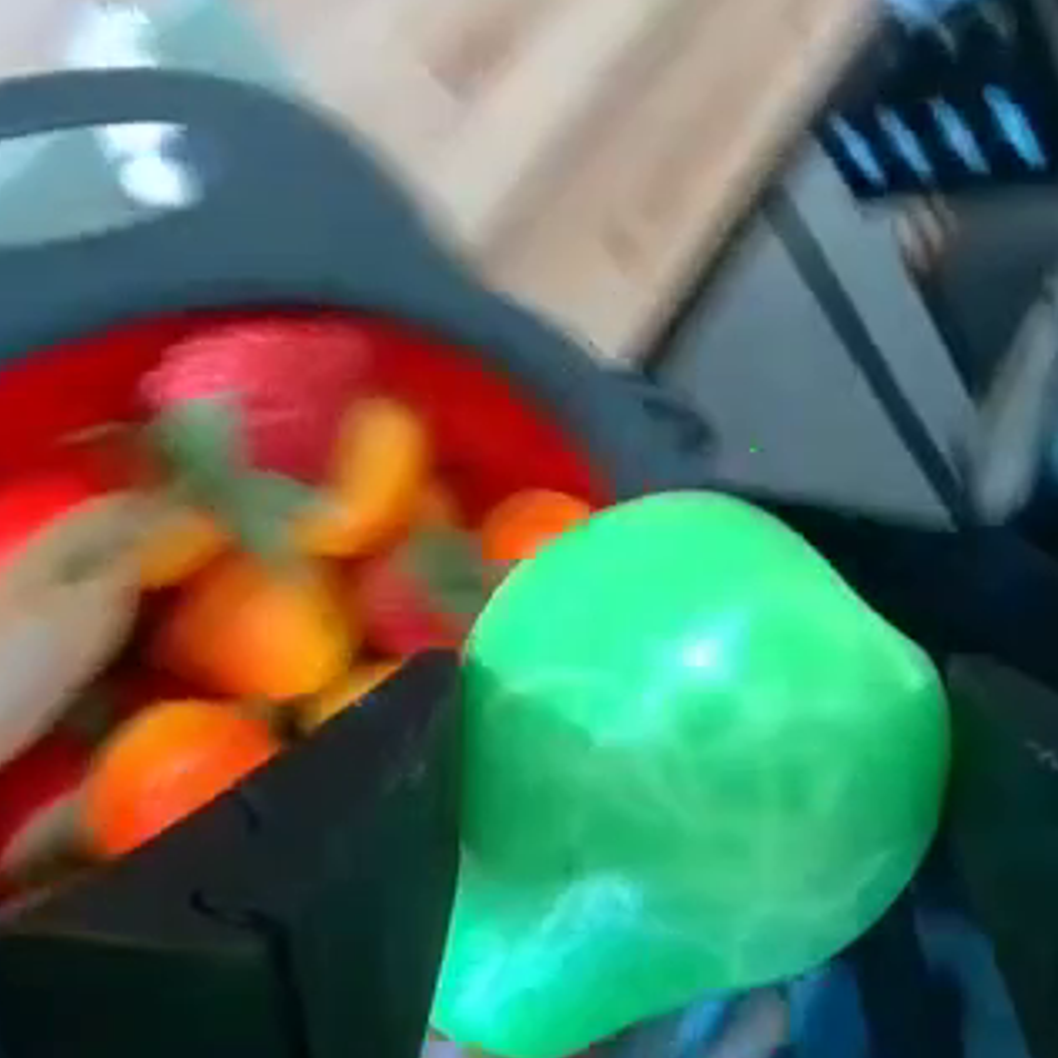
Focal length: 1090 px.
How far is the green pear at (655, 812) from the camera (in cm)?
9.8
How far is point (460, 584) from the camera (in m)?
0.196
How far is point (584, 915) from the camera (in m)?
0.096
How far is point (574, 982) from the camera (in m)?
0.099
